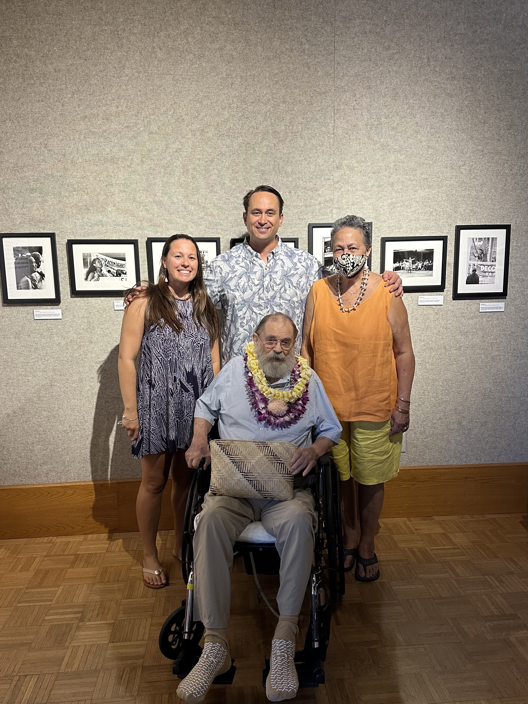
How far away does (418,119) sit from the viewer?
11.8 ft

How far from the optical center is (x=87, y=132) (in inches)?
135

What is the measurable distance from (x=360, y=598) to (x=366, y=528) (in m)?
0.38

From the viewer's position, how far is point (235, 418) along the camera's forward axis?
2.62 m

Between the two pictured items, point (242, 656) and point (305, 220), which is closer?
point (242, 656)

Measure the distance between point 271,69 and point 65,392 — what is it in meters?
2.29

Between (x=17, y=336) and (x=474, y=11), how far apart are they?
3351 mm

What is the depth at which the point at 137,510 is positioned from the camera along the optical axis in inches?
124

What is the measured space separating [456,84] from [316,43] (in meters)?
0.88

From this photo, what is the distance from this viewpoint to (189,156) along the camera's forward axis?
3494mm

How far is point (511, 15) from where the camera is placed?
3570mm

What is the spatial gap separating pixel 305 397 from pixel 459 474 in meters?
1.82

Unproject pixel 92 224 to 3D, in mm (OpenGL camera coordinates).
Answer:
(-1012, 751, -3498)

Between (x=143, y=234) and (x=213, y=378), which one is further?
(x=143, y=234)

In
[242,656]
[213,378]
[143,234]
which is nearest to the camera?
[242,656]

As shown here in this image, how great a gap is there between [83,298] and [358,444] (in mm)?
1848

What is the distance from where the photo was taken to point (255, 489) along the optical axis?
2.40 metres

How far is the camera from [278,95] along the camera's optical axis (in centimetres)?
349

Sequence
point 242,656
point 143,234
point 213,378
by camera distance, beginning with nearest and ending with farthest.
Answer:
1. point 242,656
2. point 213,378
3. point 143,234

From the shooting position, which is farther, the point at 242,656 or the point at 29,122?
the point at 29,122

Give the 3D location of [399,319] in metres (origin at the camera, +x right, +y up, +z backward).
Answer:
(0.68, 0.16, -2.94)

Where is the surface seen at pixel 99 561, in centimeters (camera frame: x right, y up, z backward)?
(-95, -121, -337)

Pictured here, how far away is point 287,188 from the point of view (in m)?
3.56
